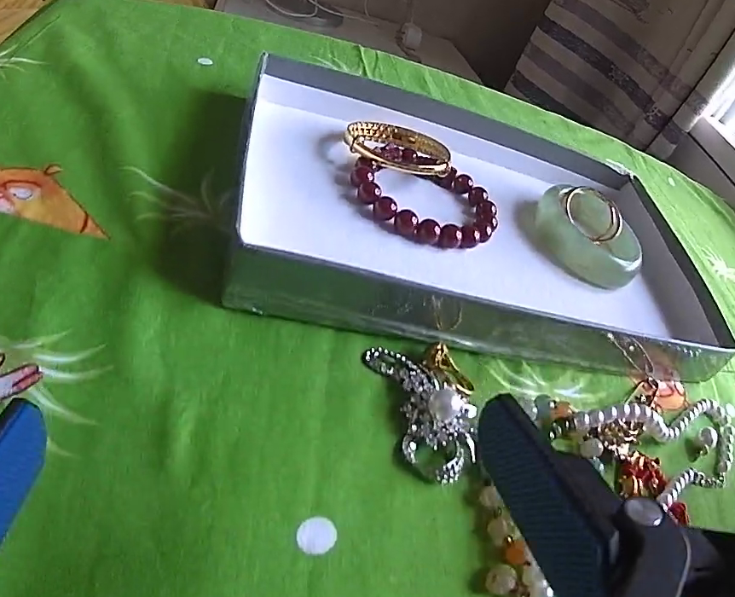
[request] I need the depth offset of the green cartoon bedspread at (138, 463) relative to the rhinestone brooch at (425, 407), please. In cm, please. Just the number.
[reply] -4.6
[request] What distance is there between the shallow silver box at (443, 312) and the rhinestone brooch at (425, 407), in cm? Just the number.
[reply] 3.5
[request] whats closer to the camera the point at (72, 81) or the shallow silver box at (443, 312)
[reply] shallow silver box at (443, 312)
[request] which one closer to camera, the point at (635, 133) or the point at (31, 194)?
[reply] point at (31, 194)
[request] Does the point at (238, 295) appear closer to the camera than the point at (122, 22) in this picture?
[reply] Yes.
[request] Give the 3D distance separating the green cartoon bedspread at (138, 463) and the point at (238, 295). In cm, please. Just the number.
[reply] 6.9
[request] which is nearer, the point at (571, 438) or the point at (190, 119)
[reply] point at (571, 438)
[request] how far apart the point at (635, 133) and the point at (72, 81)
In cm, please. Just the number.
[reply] 76.8
